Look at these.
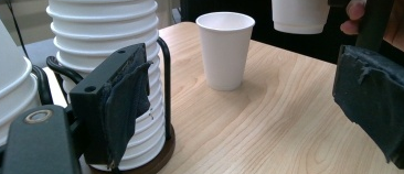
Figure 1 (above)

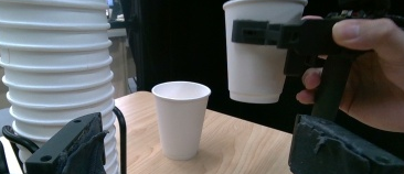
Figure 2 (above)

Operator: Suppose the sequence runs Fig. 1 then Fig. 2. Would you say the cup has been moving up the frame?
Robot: No.
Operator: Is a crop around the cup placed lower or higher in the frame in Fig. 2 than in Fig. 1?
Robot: Lower.
